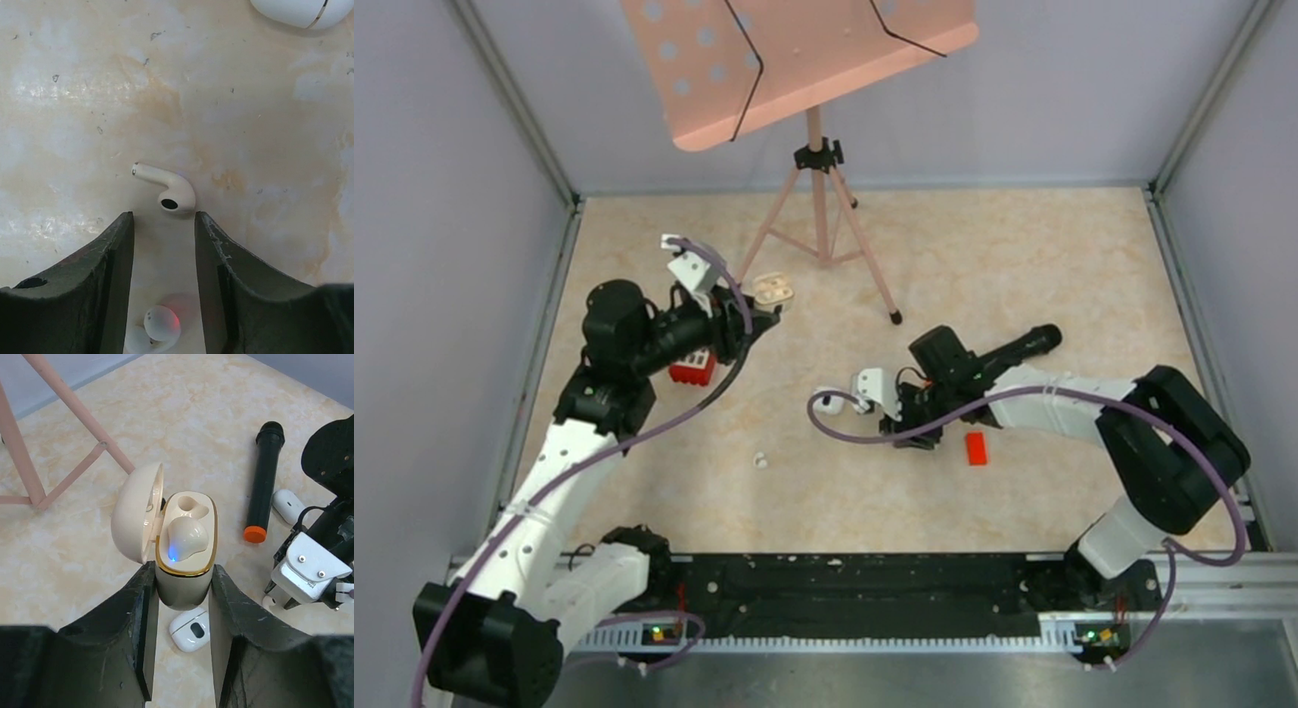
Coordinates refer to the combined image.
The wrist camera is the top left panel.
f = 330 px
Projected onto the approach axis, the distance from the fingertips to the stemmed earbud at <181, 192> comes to 1 cm.
